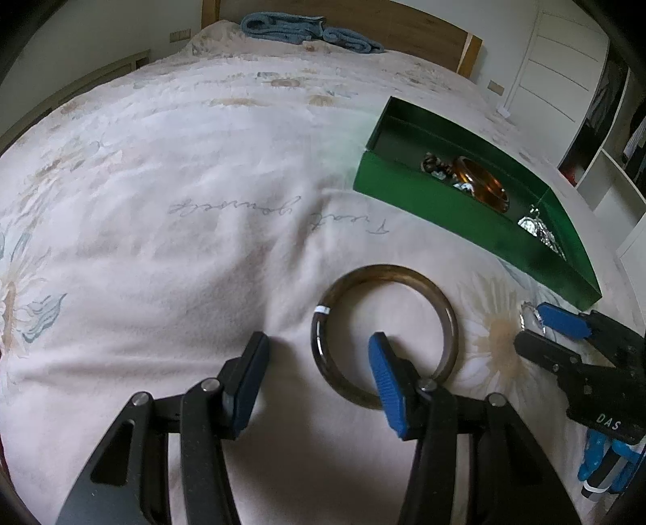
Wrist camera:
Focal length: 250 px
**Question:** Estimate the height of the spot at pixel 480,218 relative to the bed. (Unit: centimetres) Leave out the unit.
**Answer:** 1.9

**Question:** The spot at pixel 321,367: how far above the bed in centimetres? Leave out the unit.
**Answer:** 0.0

